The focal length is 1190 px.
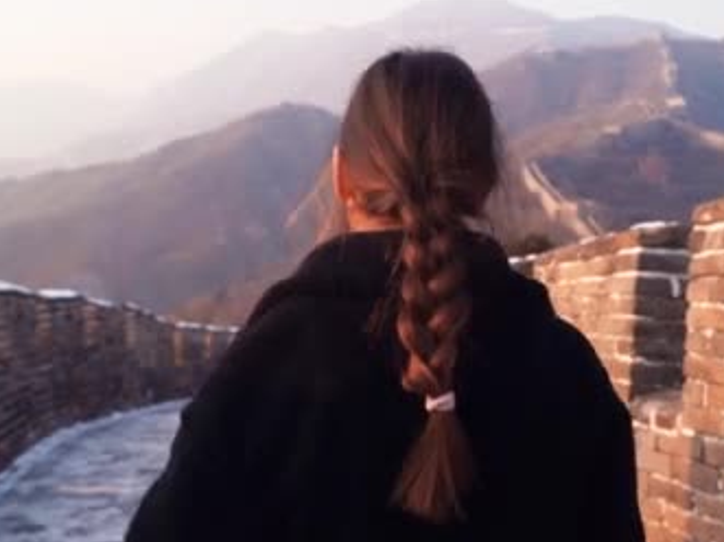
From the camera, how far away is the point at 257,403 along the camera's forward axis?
147 cm

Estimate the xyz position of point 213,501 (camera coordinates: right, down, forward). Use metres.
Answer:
(-0.18, 0.28, 1.44)

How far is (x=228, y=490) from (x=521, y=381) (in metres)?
0.39

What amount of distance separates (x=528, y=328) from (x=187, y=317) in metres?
30.1

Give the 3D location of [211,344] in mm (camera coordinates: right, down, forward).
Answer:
(-2422, 1176, 19008)

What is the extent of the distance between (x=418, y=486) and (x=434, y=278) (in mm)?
251

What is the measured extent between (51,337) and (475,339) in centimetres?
876

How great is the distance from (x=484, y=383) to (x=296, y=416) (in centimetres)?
24

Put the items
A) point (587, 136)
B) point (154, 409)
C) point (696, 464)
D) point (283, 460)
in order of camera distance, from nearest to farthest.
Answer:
point (283, 460) → point (696, 464) → point (154, 409) → point (587, 136)

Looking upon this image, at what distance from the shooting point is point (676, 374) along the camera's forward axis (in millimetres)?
4681

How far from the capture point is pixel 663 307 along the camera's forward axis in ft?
14.7

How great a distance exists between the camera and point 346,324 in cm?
148

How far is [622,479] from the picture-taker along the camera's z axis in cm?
162

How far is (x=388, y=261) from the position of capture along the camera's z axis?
1.50 m

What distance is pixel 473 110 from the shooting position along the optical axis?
1.57 meters

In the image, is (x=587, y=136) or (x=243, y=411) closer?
(x=243, y=411)

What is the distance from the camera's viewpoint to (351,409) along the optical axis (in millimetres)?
1452

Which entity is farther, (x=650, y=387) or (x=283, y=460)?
(x=650, y=387)

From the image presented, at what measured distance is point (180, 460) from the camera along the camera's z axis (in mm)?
1466

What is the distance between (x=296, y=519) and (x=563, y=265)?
398cm

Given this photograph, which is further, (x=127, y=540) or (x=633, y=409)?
(x=633, y=409)

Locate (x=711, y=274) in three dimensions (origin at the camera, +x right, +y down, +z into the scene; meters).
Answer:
(1.13, 0.01, 3.94)

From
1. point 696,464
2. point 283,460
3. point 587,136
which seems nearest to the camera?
point 283,460
